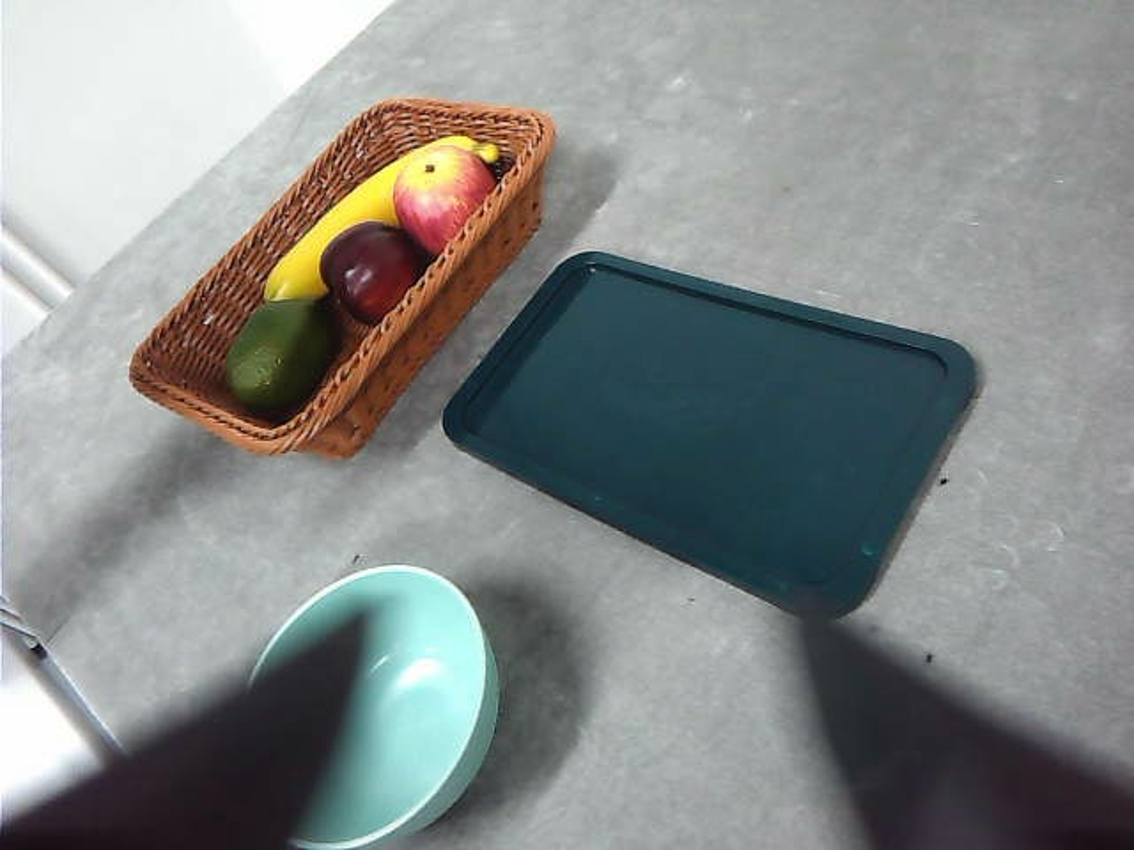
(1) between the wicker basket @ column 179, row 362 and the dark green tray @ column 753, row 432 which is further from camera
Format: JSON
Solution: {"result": "wicker basket"}
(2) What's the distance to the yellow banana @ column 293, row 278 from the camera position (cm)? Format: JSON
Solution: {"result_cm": 54.0}
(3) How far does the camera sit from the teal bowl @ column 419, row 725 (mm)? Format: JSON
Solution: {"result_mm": 380}
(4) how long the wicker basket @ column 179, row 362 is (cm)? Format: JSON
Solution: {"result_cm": 28.8}
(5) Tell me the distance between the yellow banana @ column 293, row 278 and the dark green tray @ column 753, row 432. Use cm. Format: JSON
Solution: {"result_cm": 32.7}
